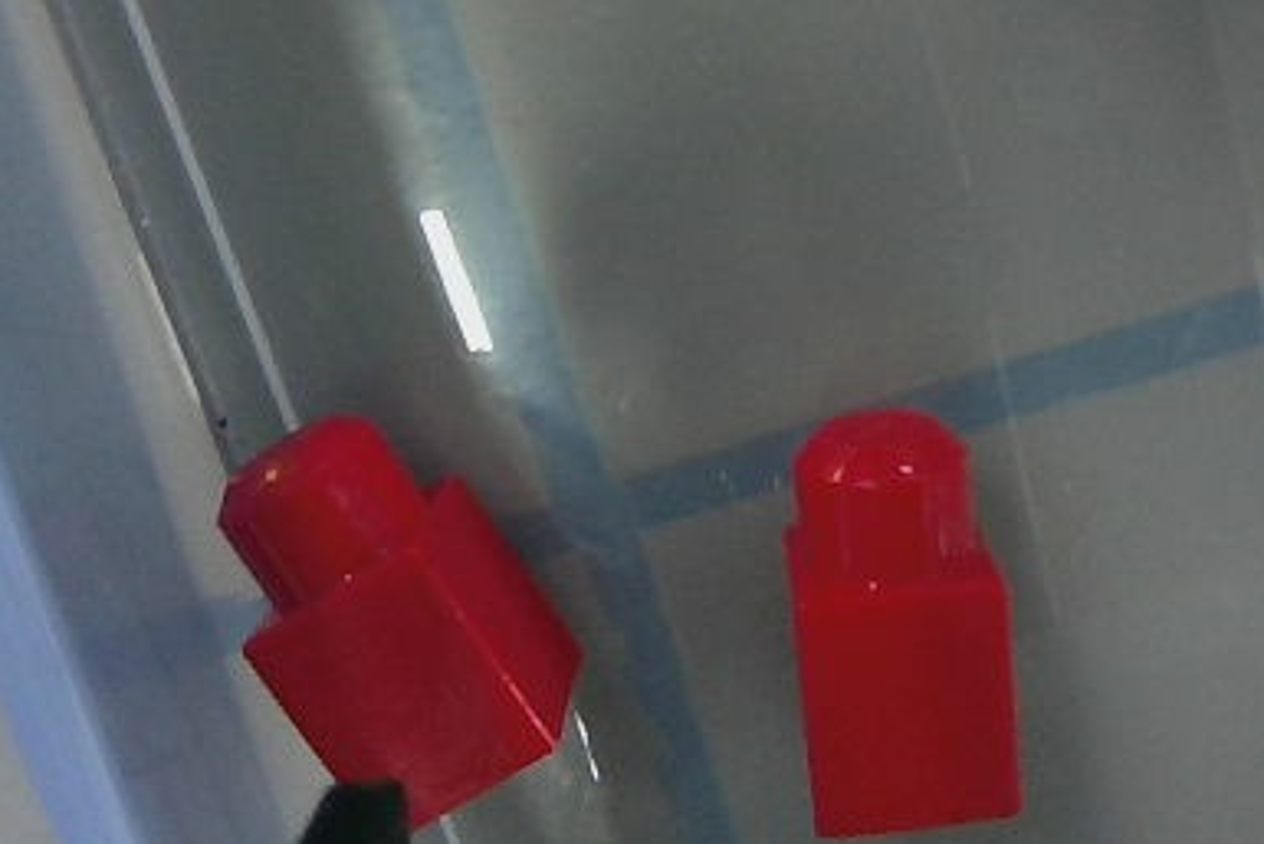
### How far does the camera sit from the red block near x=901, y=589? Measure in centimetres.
21.6 centimetres

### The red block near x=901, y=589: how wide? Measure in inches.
1.2 inches

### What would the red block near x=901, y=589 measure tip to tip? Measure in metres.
0.061 metres

